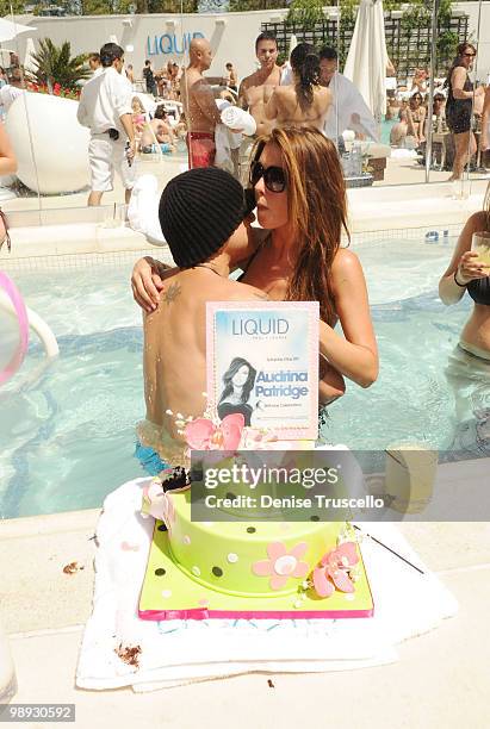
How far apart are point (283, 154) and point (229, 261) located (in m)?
0.40

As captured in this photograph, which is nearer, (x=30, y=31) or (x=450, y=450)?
(x=450, y=450)

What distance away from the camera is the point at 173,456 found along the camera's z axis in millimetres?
2205

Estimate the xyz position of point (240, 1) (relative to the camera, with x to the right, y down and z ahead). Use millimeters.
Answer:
(-80, -6074, 11641)

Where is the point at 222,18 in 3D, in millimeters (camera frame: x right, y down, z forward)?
(-316, -4838, 9719)

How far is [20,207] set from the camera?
7.79 m

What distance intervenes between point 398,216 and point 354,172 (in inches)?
93.1

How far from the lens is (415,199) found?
23.0 feet

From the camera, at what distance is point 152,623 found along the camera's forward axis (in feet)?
5.02

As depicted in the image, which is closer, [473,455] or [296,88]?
[473,455]

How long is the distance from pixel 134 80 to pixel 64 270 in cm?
556

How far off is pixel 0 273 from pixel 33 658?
84 cm

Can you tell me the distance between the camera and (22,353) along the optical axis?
150 centimetres

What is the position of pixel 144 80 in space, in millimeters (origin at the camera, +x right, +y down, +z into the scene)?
(-1489, -4227, 10344)

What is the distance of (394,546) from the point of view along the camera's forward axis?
1795mm

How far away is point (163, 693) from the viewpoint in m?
1.41

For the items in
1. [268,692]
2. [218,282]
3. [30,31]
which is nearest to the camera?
[268,692]

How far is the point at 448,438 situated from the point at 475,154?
640 centimetres

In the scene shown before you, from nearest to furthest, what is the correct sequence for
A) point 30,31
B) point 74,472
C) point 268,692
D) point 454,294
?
point 268,692 < point 454,294 < point 74,472 < point 30,31

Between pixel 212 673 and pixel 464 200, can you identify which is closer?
pixel 212 673

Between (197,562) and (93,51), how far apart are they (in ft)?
28.2

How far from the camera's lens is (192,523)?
60.9 inches

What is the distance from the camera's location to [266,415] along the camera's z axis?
5.16 ft
